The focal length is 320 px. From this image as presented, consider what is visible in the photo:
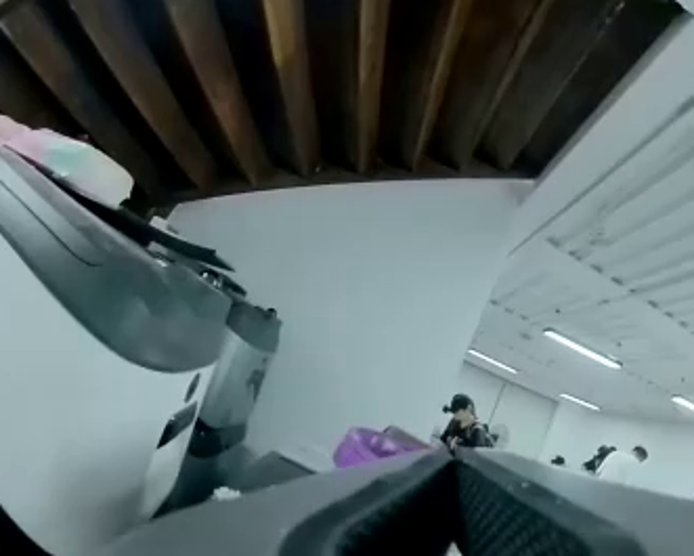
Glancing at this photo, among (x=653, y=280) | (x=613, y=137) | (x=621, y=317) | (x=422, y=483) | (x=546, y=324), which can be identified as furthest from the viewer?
(x=546, y=324)

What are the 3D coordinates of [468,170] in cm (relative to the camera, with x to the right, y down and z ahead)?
(66.4, -62.5, 166.3)

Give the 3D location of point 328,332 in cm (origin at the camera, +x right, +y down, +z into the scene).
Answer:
(-9.4, 25.7, 152.6)

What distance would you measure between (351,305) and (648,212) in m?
1.929

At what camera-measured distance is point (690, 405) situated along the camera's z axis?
281.3 cm

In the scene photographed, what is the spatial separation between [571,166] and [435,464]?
68.90 inches

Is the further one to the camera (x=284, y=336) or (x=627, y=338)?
(x=627, y=338)

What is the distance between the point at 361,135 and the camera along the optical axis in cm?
137.4

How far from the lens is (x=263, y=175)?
1695mm

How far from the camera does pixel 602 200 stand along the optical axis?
155.2cm

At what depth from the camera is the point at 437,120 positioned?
1439 millimetres

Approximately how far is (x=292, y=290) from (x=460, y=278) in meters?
0.854

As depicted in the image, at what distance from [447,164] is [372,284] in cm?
80.9

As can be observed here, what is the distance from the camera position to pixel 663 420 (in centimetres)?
352.5

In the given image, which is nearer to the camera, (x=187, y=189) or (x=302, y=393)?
(x=302, y=393)

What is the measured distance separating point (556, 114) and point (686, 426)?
6.106 m

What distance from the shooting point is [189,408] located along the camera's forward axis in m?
0.543

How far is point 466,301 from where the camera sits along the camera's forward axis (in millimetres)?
1560

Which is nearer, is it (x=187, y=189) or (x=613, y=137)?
(x=613, y=137)

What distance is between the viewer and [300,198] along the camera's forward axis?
169.2 cm

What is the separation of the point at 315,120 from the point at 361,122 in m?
0.239

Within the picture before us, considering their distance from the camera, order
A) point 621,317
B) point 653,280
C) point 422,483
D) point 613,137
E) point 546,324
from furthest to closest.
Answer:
point 546,324
point 621,317
point 653,280
point 613,137
point 422,483

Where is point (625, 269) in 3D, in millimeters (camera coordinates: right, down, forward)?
(2234, -100, 1915)
